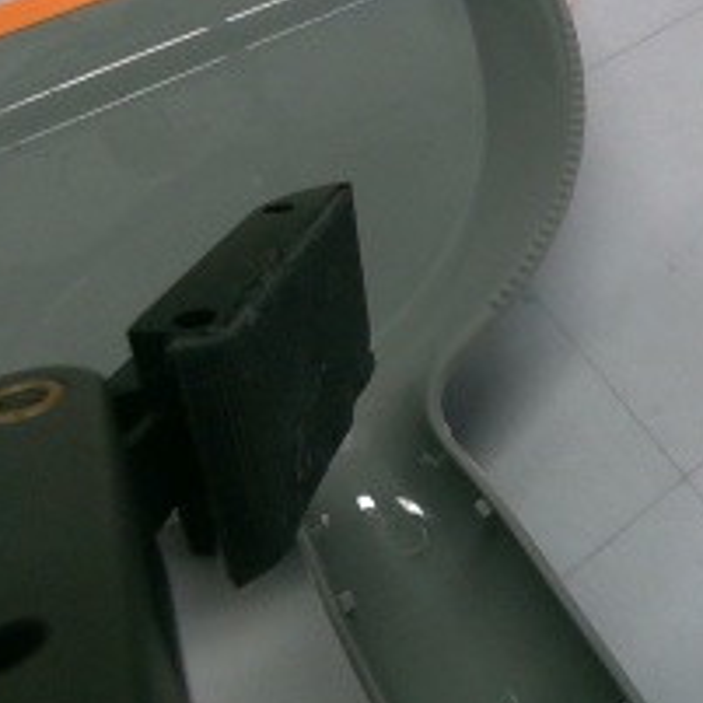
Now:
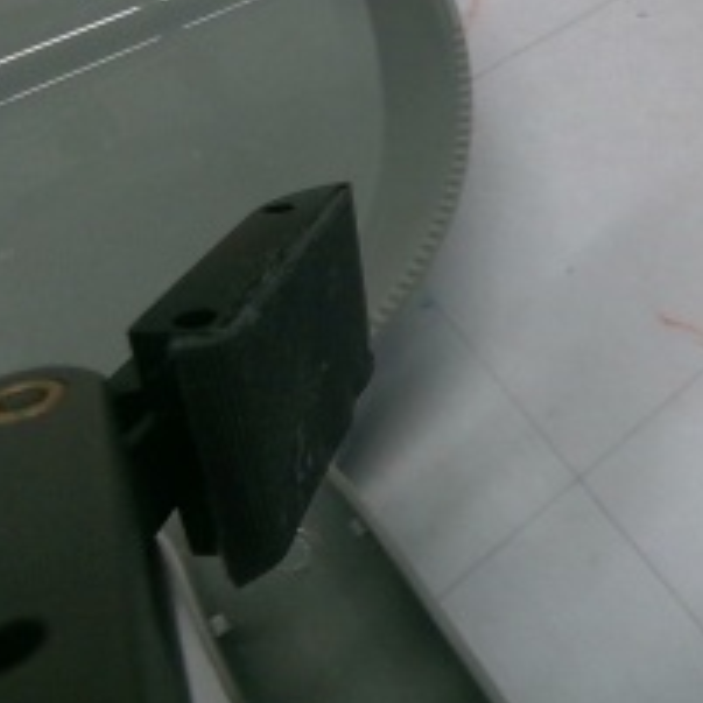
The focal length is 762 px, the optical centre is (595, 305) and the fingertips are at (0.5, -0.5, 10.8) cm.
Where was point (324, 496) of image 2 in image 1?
[439, 481]
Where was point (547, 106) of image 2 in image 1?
[644, 107]
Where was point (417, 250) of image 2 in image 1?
[528, 246]
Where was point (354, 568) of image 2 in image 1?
[478, 549]
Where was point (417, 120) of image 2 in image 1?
[520, 120]
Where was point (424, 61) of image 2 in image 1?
[526, 63]
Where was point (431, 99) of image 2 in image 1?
[538, 101]
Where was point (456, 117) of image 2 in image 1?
[568, 117]
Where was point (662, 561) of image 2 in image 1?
out of view
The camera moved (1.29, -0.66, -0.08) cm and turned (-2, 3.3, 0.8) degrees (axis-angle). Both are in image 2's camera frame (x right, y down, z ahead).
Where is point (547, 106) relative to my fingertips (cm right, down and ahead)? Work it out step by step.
Same point in image 1: (644, 107)
Lens distortion: small
Corrected for the turn = (644, 107) rotated by (2, -3.3, -0.8) degrees = (597, 78)
Shift in x = 597 − 547 = 50 px
Pixels from centre = 597 − 595 = 2 px
Depth = (focal length × move right − pixels from centre × move ahead) / shift = (762 × 1.29 − 2 × (-0.08)) / 50 = (982.98 − (-0.16)) / 50 = 983.14 / 50 = 19.7 cm
Right of the camera = (x − centre x) × depth / focal length = (547 − 595) × 19.7 / 762 = -1.2 cm
Down from the camera = (y − centre y) × depth / focal length = (106 − 305) × 19.7 / 762 = -5.1 cm
Offset = (right, down, depth) − fingertips = (-1.2, -5.1, 19.7) − (0.5, -0.5, 10.8) = (-1.7, -4.6, 8.9) cm
Is that point where the fingertips would close? no
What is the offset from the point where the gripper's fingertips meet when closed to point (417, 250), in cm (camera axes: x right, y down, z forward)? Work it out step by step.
Same point in image 1: (528, 246)
Lens distortion: small
Corrected for the turn = (528, 246) rotated by (2, -3.3, -0.8) degrees = (482, 220)
Shift in x = 482 − 417 = 65 px
Pixels from centre = 482 − 595 = -113 px
Depth = (focal length × move right − pixels from centre × move ahead) / shift = (762 × 1.29 − (-113) × (-0.08)) / 65 = (982.98 − 9.04) / 65 = 973.94 / 65 = 15.0 cm
Right of the camera = (x − centre x) × depth / focal length = (417 − 595) × 15.0 / 762 = -3.5 cm
Down from the camera = (y − centre y) × depth / focal length = (250 − 305) × 15.0 / 762 = -1.1 cm
Offset = (right, down, depth) − fingertips = (-3.5, -1.1, 15.0) − (0.5, -0.5, 10.8) = (-4.0, -0.6, 4.2) cm
Is that point where the fingertips would close? no
